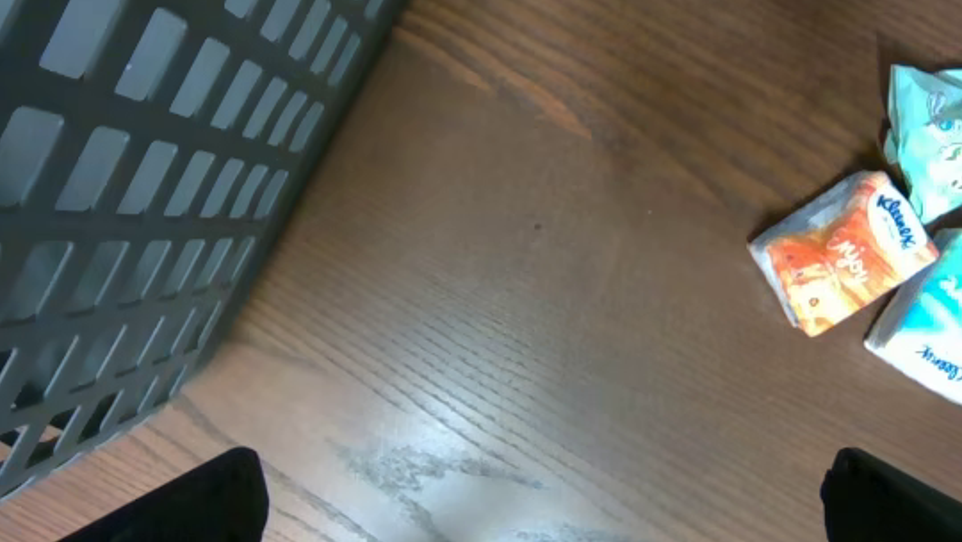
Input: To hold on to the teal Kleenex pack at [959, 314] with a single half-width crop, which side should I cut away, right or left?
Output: left
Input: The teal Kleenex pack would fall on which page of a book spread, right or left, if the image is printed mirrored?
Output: left
